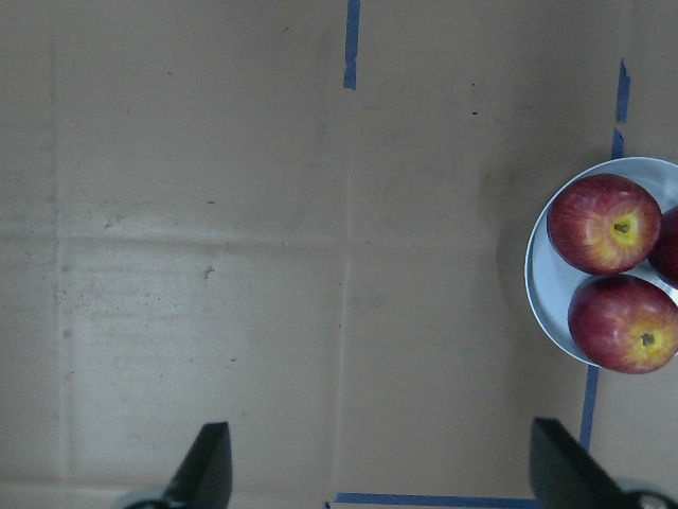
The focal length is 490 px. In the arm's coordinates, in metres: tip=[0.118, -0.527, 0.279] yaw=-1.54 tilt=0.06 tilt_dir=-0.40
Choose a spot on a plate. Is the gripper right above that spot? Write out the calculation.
Plate: at (552, 280)
Going straight down, the gripper lands at: (350, 305)
Error right in the image ≈ 0.177 m
Error up in the image ≈ 0.019 m
Image right, in the arm's axes = (cos(yaw), sin(yaw)) = (cos(-1.54), sin(-1.54)) = (0.031, -1.000)
Image up, in the arm's axes = (-sin(yaw), cos(yaw)) = (1.000, 0.031)
Move = error right × image right + error up × image up = 0.177 × (0.031, -1.000) + 0.019 × (1.000, 0.031) = (0.024, -0.176) m
Goal = tip + move = (0.118, -0.527) + (0.024, -0.176) = (0.142, -0.703) m
Distance to move = √(0.024² + (-0.176)²) = 0.178 m
Lined up (within 0.02 m)? 0.178 ≥ 0.02, so no
